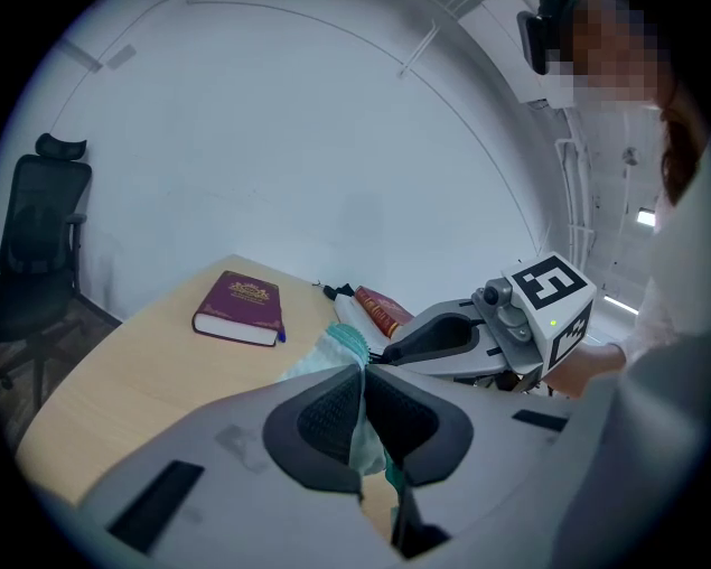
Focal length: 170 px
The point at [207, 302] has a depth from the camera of 0.25 m.
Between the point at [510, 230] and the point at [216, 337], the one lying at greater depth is the point at [510, 230].
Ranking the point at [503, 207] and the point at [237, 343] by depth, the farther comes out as the point at [503, 207].
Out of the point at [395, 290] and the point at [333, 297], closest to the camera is the point at [333, 297].
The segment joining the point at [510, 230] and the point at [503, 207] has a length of 0.26 m.
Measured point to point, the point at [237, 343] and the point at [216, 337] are 0.04 m apart.
